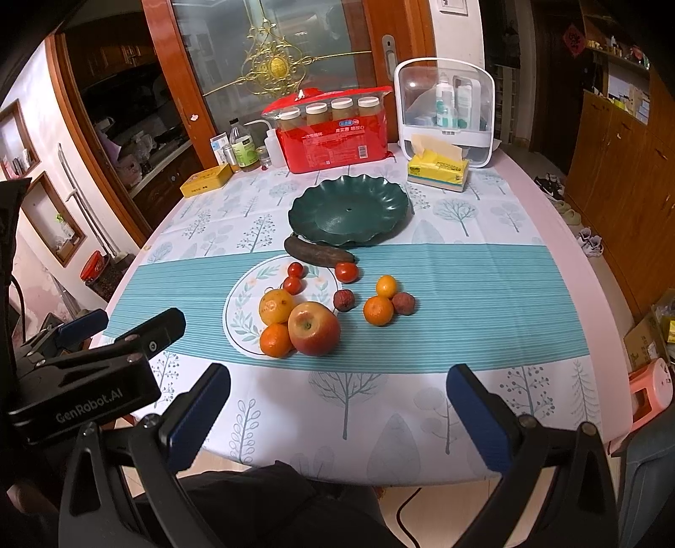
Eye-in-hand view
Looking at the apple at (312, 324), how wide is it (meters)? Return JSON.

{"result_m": 0.064}

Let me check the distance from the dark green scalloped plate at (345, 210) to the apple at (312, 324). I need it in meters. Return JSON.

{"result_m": 0.299}

